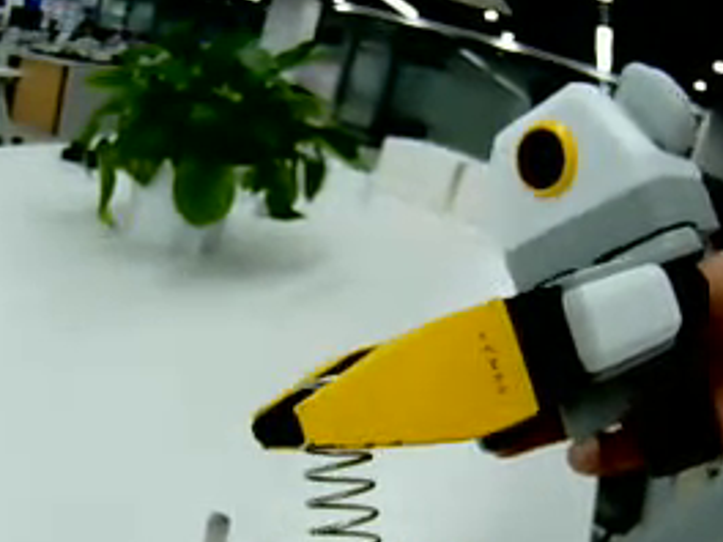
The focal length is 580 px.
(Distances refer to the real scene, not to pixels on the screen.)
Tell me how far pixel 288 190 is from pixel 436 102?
5.402m

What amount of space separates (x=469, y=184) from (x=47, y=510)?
1.433 meters

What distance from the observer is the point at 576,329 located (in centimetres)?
13.1

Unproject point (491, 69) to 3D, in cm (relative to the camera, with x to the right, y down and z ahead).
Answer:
(137.8, -212.0, 576.1)

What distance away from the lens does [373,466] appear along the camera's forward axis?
0.432 m

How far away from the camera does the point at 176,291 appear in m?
0.630

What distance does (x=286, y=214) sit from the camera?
747 millimetres

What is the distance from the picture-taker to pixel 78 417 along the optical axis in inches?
14.86

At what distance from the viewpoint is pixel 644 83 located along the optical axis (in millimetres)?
203

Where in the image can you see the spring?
(340, 524)

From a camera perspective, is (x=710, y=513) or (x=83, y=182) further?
(x=83, y=182)

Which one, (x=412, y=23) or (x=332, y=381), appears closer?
(x=332, y=381)

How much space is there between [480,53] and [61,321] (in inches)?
234.94

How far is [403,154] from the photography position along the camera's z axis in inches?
64.76

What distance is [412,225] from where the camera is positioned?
1287 mm

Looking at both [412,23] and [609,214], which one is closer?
[609,214]

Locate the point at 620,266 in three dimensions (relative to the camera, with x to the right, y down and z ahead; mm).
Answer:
(76, -2, 158)

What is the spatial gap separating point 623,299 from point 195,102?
59.3 cm
